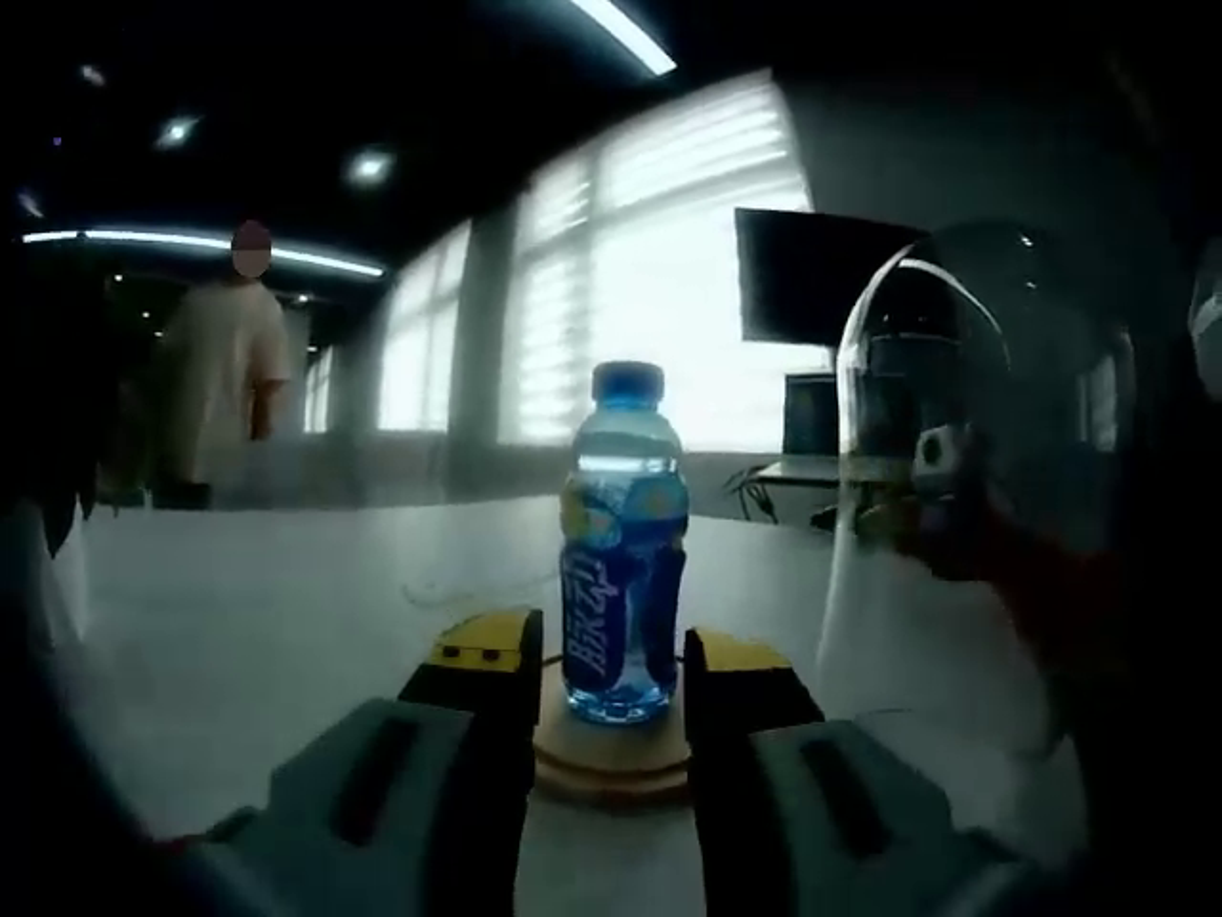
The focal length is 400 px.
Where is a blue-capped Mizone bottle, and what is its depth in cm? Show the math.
Pixel: (625, 491)
Opposite edges: (566, 542), (682, 542)
Size in pixels = 682 - 566 = 116 px
Real size: about 6.1 cm
Distance = focal length * real size / size in pixels = 400 * 6.1 / 116 = 21.0 cm
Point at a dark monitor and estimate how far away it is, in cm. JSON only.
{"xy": [808, 266], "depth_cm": 88.0}
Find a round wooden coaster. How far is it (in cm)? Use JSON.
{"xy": [596, 765], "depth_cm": 16.4}
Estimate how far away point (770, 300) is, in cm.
90.7
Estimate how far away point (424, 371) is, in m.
3.16
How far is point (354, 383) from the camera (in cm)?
432.1
